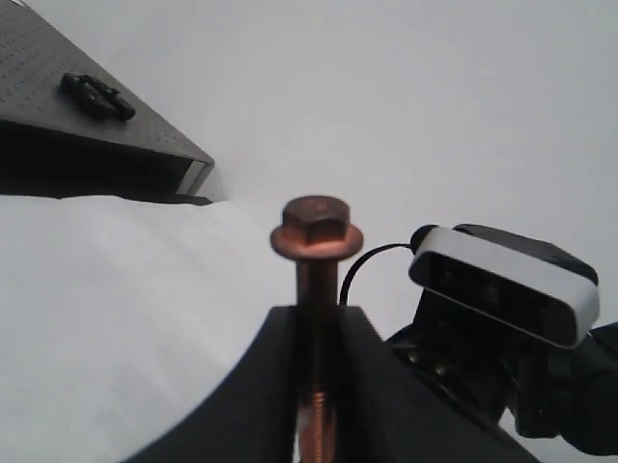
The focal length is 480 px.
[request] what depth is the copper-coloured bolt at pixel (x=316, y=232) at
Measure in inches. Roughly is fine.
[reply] 4 in
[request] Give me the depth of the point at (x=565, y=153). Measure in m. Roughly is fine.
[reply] 0.68 m
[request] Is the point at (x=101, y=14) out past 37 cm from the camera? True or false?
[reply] True
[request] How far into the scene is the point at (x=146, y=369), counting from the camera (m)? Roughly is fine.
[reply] 0.39 m
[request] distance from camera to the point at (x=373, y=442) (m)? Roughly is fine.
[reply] 0.06 m
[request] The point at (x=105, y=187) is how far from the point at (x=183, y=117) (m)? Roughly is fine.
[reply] 0.28 m
